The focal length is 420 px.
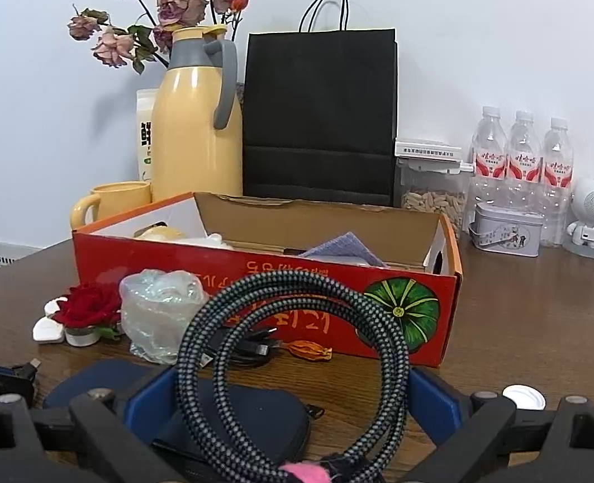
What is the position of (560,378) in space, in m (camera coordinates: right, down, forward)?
(0.198, 0.098, 0.254)

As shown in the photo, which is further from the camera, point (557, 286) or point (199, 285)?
point (557, 286)

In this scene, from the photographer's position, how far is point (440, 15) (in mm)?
636

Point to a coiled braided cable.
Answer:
(293, 362)

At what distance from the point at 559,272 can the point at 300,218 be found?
0.368 metres

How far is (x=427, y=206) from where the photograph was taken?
0.603 m

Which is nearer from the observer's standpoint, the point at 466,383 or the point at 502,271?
the point at 466,383

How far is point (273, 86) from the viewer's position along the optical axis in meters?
0.655

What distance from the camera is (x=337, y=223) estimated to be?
0.500 metres

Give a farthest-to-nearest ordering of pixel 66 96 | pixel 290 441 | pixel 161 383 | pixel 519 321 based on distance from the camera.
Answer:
pixel 66 96, pixel 519 321, pixel 290 441, pixel 161 383

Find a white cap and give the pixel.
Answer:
(524, 396)

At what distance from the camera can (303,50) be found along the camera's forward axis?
628 millimetres

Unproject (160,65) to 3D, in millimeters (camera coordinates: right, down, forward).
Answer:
(-292, -387, 812)

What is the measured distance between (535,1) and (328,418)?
30.21 inches

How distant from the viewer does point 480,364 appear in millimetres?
279

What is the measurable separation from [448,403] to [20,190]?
50.42 inches

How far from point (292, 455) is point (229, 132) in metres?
0.488

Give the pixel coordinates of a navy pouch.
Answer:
(236,406)

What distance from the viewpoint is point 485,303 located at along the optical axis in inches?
15.36

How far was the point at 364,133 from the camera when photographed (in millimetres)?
620
